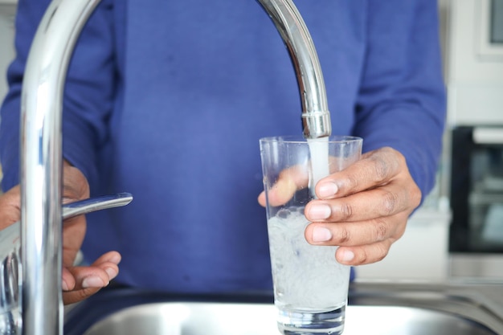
1. What is the Euclidean distance between the surface at (59, 22) and the faucet handle lever at pixel (96, 204)? Tell me briefly.
approx 12.7 cm
2. What's the distance to the faucet handle lever at pixel (96, 204) from the camera position? Tell me briefly.
About 59.7 cm from the camera.
3. Can you estimate how far the surface at (303, 75) is from the surface at (321, 121)? Tell me briefly.
I'd say 4.0 cm.
4. What's the depth to the surface at (59, 22)? Tell me briefly.
Depth: 55.6 cm.
